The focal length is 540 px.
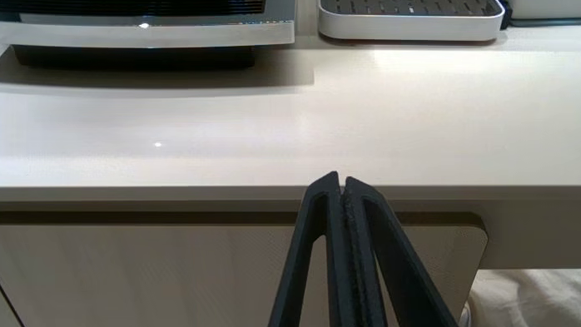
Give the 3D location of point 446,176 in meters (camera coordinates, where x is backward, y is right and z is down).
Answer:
(-0.399, 0.115, 0.010)

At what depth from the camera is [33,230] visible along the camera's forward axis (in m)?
0.41

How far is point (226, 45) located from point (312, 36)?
14.0 cm

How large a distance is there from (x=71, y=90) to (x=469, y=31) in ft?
1.27

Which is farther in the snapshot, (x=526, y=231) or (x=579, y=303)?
(x=579, y=303)

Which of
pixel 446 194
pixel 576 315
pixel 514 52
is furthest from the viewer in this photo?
pixel 576 315

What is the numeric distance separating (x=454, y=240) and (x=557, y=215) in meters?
0.08

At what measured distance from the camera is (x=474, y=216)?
0.41 metres

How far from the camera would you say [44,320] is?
1.577 feet

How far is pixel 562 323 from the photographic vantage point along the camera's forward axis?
70.4 cm

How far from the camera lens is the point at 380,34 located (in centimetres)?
55.9

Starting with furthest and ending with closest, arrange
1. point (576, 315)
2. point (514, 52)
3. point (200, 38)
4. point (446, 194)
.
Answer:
point (576, 315)
point (514, 52)
point (200, 38)
point (446, 194)

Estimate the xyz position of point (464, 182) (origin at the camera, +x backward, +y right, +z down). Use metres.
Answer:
(-0.393, 0.127, 0.014)

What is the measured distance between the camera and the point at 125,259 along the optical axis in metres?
0.43

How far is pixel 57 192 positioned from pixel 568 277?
64.6 cm

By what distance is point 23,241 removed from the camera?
1.367 ft

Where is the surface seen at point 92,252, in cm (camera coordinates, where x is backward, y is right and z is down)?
(-42.4, -15.6, 7.1)

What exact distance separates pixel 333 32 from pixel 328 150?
184 millimetres

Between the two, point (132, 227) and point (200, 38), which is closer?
point (132, 227)

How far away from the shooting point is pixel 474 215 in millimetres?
414

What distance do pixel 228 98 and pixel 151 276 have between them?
0.17 meters

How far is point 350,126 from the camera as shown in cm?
44.8

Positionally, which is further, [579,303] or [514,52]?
[579,303]
